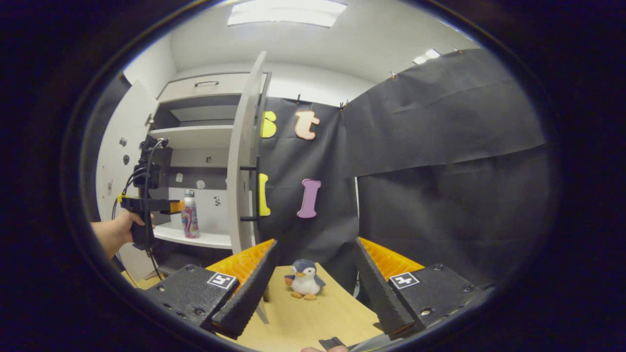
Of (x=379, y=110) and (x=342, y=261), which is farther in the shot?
(x=342, y=261)

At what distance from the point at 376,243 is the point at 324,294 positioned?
49.5 centimetres

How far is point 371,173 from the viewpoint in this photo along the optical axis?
0.939 m

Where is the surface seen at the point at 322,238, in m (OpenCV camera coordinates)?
(0.073, 0.515, 1.116)

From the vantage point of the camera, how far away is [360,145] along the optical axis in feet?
3.447

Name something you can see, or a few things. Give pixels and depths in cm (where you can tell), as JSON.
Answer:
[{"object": "table", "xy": [303, 318]}, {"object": "toy penguin", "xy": [305, 279], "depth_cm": 50.9}]

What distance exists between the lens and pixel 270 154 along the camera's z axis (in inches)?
40.97

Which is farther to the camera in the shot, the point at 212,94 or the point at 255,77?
the point at 212,94

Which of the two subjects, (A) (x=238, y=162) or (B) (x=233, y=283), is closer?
(B) (x=233, y=283)

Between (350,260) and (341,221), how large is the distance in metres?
0.422

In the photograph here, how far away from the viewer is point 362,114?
3.372 ft

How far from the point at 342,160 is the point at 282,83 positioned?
1015 millimetres

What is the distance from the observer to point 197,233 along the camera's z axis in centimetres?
45.2

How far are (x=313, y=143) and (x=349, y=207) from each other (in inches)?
24.86

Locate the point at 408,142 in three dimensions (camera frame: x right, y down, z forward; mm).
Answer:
(497, -219, 689)

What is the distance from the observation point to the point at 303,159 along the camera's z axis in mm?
1114

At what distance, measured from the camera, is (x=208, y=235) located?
0.525 metres

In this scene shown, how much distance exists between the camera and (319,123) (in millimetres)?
1185
